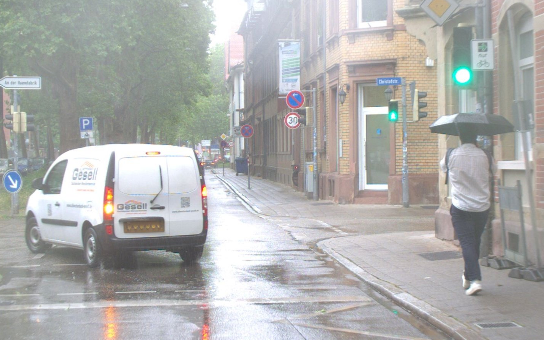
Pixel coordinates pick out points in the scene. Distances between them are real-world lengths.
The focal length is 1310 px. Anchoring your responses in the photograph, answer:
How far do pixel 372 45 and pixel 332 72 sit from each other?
16.6 feet

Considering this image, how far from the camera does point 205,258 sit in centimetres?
1938

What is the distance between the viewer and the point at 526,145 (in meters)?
17.9

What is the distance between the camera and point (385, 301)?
14.5 metres

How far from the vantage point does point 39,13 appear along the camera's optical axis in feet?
136

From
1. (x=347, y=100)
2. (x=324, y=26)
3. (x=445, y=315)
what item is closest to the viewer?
(x=445, y=315)

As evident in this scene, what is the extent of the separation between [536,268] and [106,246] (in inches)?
262

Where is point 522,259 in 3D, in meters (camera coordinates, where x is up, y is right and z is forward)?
(-1.07, 3.00, 15.75)

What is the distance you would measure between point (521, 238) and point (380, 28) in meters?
19.6

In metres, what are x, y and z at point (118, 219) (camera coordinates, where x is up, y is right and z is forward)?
(-0.70, -2.20, 18.71)

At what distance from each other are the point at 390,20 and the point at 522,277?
22.4 metres

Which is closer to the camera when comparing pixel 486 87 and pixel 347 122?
pixel 486 87

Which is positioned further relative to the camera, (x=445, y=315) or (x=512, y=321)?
(x=445, y=315)

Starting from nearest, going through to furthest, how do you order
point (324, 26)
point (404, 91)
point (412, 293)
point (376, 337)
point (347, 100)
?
point (376, 337), point (412, 293), point (404, 91), point (347, 100), point (324, 26)

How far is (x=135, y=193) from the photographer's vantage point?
18685 millimetres

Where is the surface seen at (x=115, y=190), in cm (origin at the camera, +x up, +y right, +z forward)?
(-29, -226, 1883)

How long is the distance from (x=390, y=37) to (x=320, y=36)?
11.9 metres

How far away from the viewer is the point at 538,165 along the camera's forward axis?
1469 cm

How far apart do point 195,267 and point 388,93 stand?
78.9ft

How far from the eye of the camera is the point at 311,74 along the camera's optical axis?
50194 mm

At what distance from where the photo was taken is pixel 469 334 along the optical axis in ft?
36.7

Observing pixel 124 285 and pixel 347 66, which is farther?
pixel 347 66

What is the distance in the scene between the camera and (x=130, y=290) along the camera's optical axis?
61.4 ft
